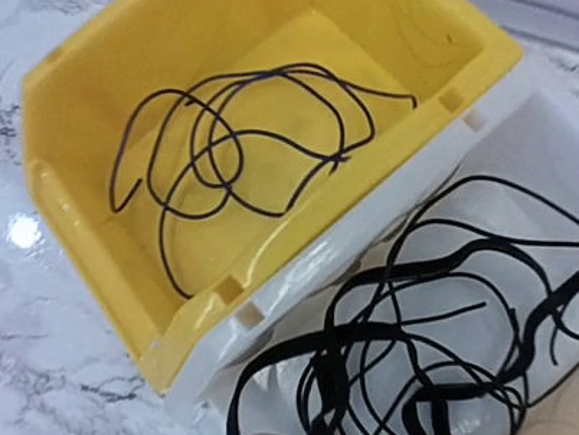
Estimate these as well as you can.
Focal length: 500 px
By my estimate, pixel (389, 94) is 0.22m from the camera.
Pixel (35, 329) is at a depth of 0.23m.
Out of pixel (26, 7) and pixel (153, 303), the one further from the camera is pixel (26, 7).
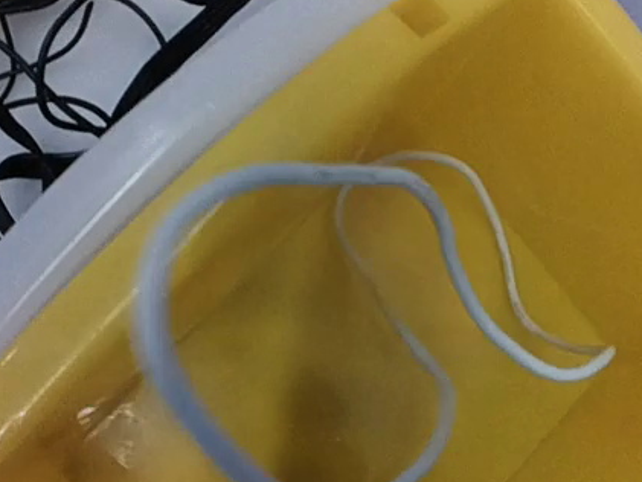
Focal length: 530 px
By my estimate, pixel (176, 154) is 0.07m from the camera.
Pixel (302, 81) is at a depth of 0.07m.
